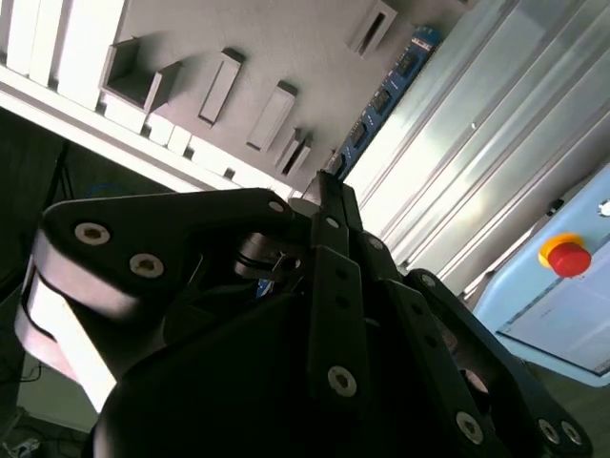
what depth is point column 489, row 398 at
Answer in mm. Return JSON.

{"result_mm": 99}

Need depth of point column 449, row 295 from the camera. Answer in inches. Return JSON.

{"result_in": 4.9}

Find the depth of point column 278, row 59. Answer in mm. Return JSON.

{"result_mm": 285}

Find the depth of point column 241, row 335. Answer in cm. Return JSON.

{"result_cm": 7.5}

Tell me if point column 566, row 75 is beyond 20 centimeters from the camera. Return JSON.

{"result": true}

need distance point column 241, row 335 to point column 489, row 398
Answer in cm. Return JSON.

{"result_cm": 7.1}

